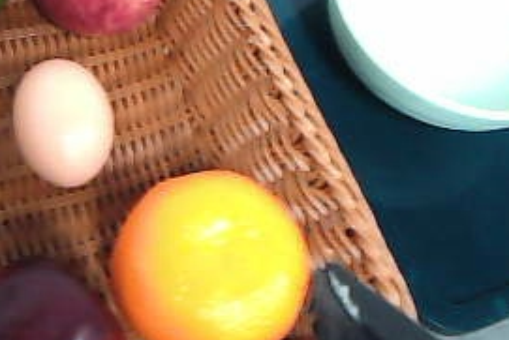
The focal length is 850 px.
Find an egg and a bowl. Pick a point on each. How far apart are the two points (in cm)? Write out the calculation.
Egg: pixel (62, 104), depth ≈ 36.6 cm
Bowl: pixel (472, 4), depth ≈ 46.1 cm
Gap in the image plane ≈ 21.8 cm
Depth gap = 46.1 - 36.6 = 9.5 cm
Straight-line distance = √(gap in the image plane² + depth gap²) = √(21.8² + 9.5²) = 23.8 cm
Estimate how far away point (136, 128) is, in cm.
40.9
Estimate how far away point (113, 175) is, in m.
0.398
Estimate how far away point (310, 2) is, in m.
0.465
